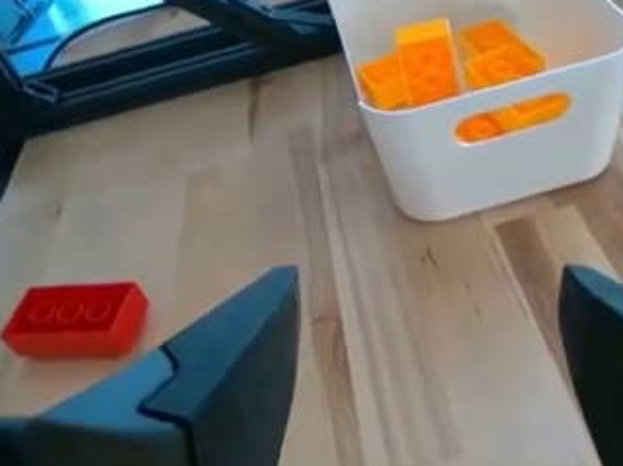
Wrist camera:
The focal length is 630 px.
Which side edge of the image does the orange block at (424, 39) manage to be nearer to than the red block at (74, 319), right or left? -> right
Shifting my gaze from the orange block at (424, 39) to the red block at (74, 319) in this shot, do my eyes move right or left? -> left
